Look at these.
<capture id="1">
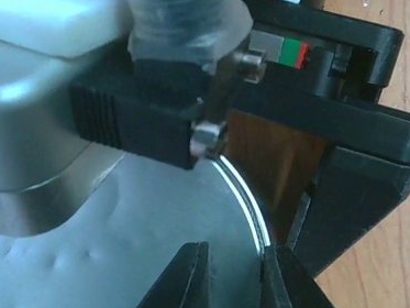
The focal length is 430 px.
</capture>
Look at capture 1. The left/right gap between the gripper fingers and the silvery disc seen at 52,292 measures 4.4 cm left.
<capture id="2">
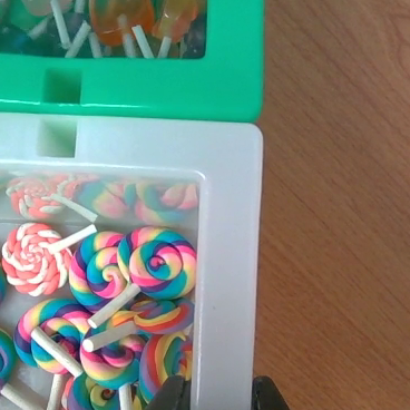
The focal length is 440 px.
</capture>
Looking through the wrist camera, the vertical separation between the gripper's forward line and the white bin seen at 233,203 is 4.5 cm up.
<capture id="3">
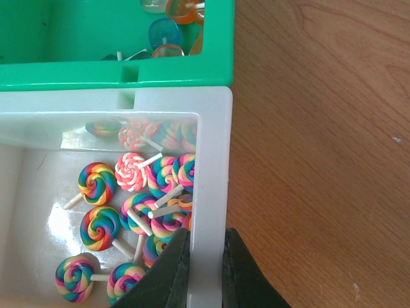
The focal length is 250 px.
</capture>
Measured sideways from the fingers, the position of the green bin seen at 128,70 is 2.7 cm left.
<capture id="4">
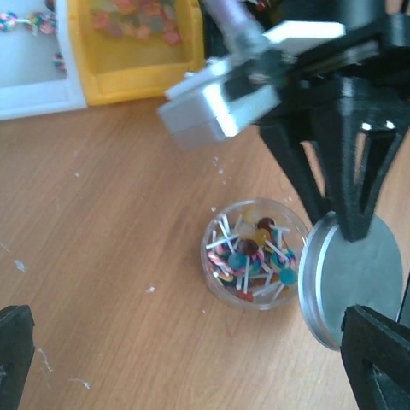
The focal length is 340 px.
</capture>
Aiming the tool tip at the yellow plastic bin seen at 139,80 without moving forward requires 4.8 cm left and 4.6 cm up.
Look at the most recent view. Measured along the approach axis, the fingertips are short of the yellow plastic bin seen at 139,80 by 27.6 cm.
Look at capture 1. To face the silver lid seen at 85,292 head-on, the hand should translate 3.6 cm left and 0.8 cm down.
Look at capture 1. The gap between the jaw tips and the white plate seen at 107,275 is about 3.1 cm.
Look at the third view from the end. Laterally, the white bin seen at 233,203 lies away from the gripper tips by 0.2 cm right.
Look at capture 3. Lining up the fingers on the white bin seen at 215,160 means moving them 0.2 cm right and 3.7 cm up.
